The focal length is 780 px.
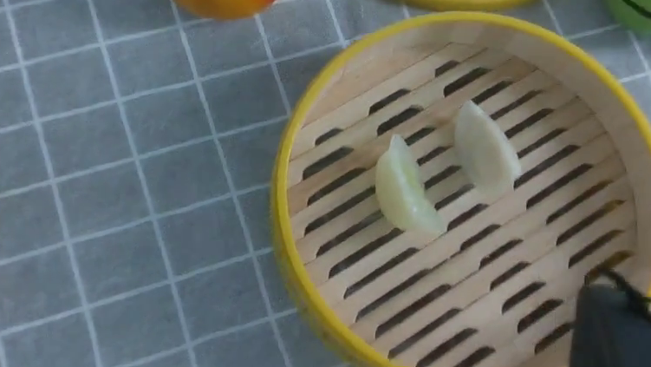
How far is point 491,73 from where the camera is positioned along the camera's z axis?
0.483m

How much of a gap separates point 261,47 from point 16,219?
0.588 feet

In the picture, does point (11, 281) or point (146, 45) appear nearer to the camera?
point (11, 281)

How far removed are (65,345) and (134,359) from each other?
1.52 inches

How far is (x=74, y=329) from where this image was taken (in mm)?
448

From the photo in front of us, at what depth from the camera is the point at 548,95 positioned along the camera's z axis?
48.0 centimetres

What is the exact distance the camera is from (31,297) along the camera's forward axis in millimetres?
450

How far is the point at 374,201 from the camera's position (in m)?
0.455

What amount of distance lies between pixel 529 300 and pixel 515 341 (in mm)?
25

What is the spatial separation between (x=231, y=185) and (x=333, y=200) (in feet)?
0.220

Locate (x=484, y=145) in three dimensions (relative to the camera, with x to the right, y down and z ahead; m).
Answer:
(0.091, -0.022, 0.448)

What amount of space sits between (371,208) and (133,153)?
148mm

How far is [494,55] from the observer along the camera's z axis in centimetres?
48.0

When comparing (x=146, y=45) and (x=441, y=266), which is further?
(x=146, y=45)

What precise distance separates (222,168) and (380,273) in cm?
11.6

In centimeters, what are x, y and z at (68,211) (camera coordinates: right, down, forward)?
(-14.9, 1.6, 46.4)

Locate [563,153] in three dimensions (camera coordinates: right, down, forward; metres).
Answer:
(0.146, -0.019, 0.476)

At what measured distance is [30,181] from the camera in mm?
466

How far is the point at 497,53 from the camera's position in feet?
1.565

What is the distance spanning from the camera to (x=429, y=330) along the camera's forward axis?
17.40 inches
